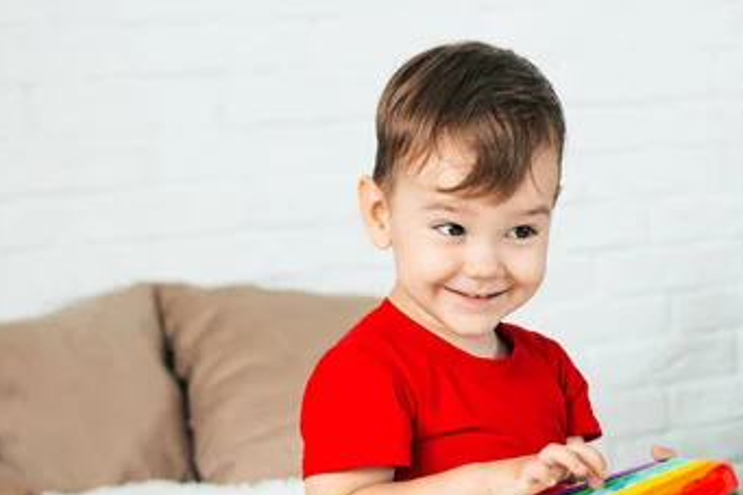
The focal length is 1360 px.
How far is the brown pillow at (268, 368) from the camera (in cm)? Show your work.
Edges: (157, 303), (376, 303)
Actual span ≈ 30.5 cm
Apparent span = 376 − 157 = 219 px
Depth = focal length × actual span / apparent span = 1360 × 30.5 / 219 = 189.4 cm
